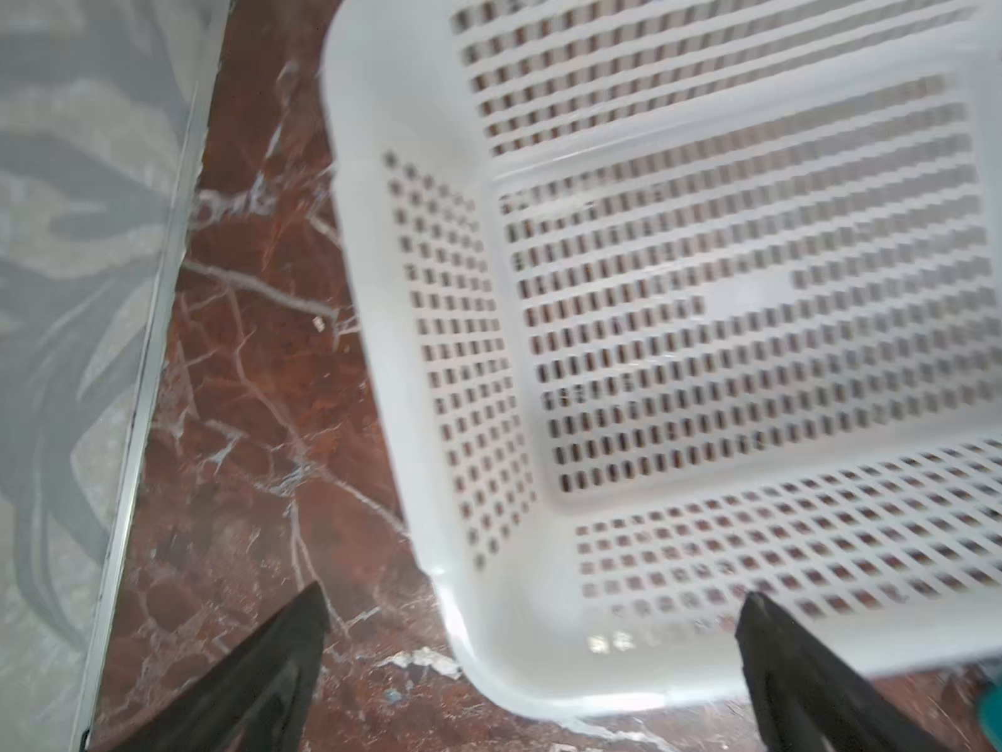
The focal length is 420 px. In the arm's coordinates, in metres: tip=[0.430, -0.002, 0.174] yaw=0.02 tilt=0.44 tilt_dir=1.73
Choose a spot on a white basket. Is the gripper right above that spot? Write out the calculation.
White basket: at (387, 129)
Where the gripper would land: (544, 456)
Offset right in the image ~ -0.059 m
Offset up in the image ~ 0.140 m
Image right, in the arm's axes = (cos(yaw), sin(yaw)) = (cos(0.02), sin(0.02)) = (1.000, 0.020)
Image up, in the arm's axes = (-sin(yaw), cos(yaw)) = (-0.020, 1.000)
Move = offset right * image right + offset up * image up = -0.059 * (1.000, 0.020) + 0.140 * (-0.020, 1.000) = (-0.062, 0.139) m
Goal = tip + move = (0.430, -0.002) + (-0.062, 0.139) = (0.368, 0.137) m
Length of the move = sqrt((-0.062)**2 + 0.139**2) = 0.152 m
Lined up (within 0.02 m)? 0.152 >= 0.02, so no
